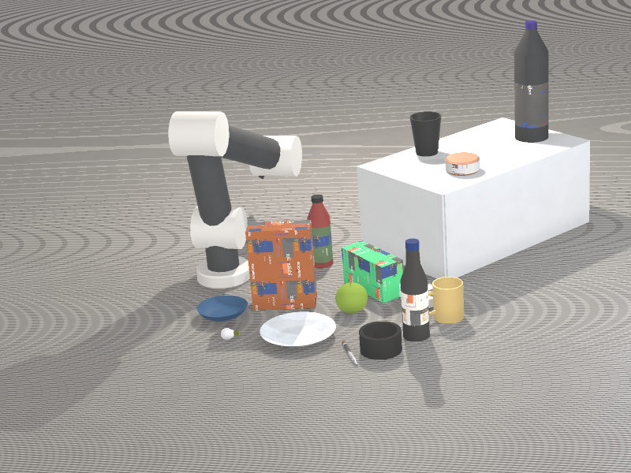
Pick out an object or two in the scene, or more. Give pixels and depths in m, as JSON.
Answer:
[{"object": "bottle", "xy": [321, 232], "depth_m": 3.212}]

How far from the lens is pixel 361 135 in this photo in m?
4.24

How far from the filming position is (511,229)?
10.553 feet

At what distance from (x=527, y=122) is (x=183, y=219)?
101.3 centimetres

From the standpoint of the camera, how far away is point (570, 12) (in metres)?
5.67

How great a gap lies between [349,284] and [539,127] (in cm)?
73.0

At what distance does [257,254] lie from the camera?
9.807ft

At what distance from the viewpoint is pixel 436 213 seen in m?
3.07

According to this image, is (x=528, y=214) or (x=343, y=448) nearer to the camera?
(x=343, y=448)

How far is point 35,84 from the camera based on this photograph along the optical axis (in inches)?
203.31

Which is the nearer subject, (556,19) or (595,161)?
(595,161)

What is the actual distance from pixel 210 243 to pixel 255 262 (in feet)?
0.65

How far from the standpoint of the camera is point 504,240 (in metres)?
3.21

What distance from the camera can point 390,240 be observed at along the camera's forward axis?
324.3 cm

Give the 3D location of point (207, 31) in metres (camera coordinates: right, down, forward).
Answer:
(-0.497, -0.942, 5.836)

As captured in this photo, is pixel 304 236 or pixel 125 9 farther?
pixel 125 9

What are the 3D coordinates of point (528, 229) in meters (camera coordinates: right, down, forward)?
(0.544, -0.019, 3.257)

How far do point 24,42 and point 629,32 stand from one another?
2721 millimetres
